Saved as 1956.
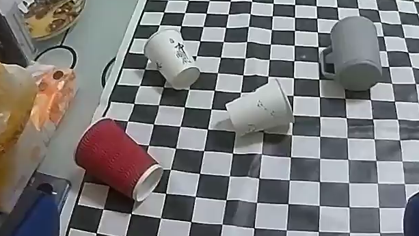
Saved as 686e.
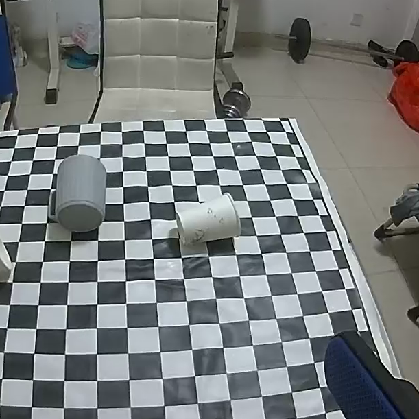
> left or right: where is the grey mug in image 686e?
Left.
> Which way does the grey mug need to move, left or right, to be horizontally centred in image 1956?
Left.
